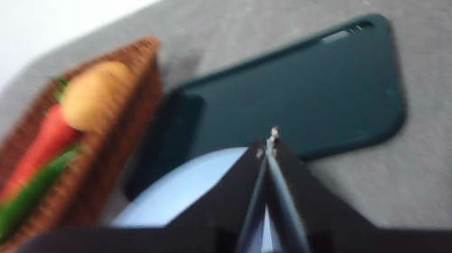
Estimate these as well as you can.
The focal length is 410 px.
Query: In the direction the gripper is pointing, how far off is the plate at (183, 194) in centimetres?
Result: 15.3 cm from the fingertips.
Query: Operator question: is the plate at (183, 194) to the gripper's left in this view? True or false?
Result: true
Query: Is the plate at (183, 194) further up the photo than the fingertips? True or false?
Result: False.
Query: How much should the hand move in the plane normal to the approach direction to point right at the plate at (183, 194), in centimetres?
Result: Go 6.6 cm left and 13.9 cm down.
